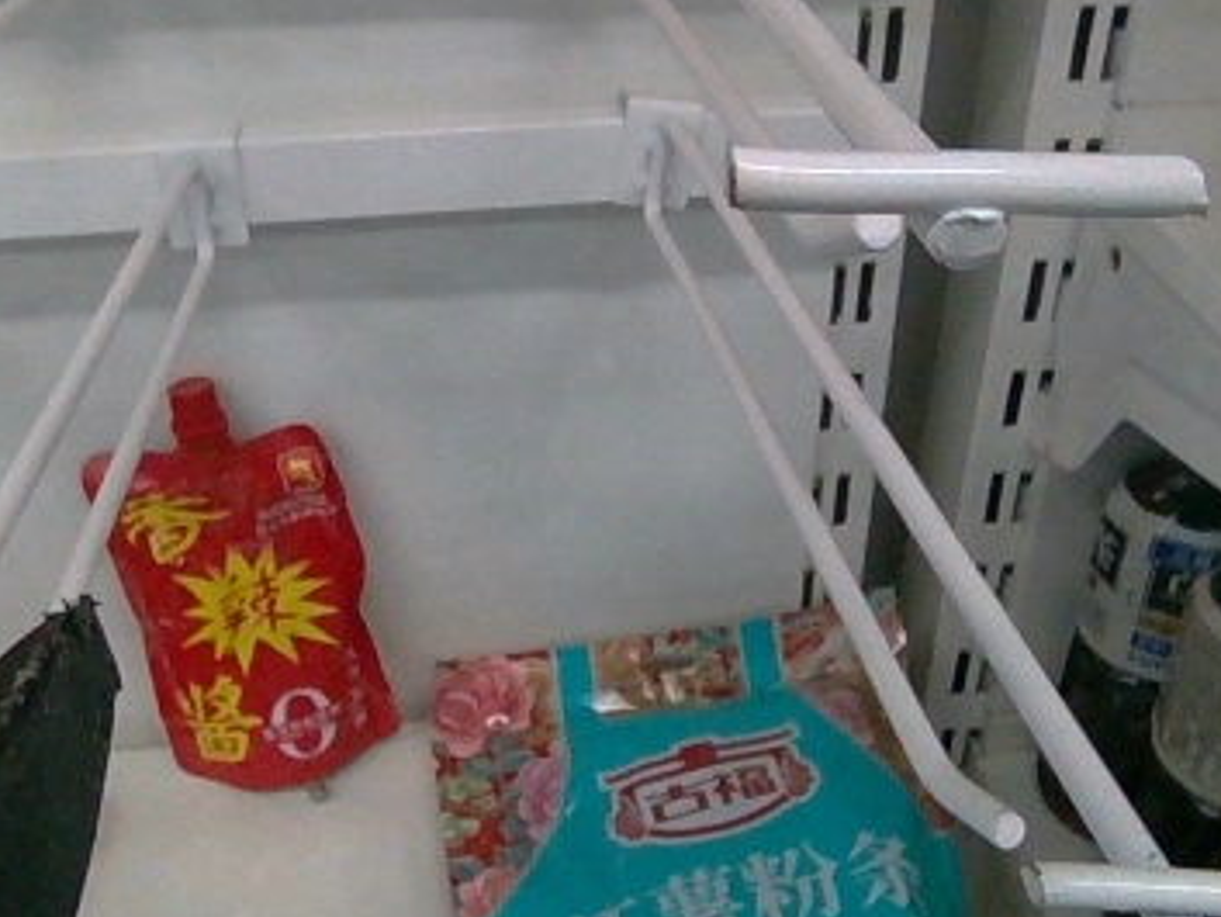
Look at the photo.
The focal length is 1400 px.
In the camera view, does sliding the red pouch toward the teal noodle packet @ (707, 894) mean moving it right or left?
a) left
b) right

b) right

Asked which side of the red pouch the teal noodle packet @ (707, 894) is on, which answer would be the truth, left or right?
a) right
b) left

a) right

